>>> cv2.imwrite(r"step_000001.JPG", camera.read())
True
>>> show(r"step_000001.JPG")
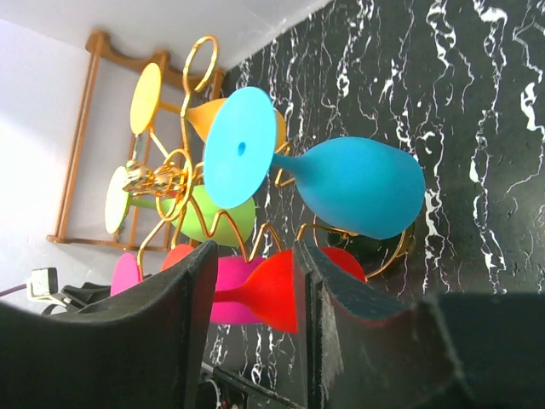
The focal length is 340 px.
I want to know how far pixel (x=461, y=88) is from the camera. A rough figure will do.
That's 0.41 metres.
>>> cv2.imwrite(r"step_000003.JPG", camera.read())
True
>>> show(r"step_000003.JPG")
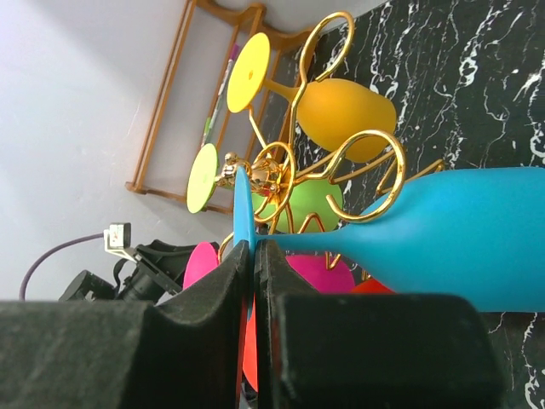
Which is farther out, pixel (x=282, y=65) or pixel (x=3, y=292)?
Looks like pixel (x=282, y=65).
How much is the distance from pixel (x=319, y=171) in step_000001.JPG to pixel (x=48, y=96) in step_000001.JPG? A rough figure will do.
About 0.82 metres, straight-line.
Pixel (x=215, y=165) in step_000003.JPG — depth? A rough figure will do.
Roughly 0.33 metres from the viewpoint.
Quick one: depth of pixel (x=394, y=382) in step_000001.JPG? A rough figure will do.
The camera is 0.05 metres from pixel (x=394, y=382) in step_000001.JPG.
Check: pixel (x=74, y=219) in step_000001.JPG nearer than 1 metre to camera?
yes
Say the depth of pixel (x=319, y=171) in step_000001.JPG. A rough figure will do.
It's roughly 0.24 metres from the lens.
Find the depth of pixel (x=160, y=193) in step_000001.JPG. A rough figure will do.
Approximately 0.29 metres.
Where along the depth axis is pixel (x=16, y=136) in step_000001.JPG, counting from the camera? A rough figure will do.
It's about 0.74 metres away.
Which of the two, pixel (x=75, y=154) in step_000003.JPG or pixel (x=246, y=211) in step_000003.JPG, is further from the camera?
Pixel (x=75, y=154) in step_000003.JPG lies farther out.
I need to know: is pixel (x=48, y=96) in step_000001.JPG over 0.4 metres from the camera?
yes
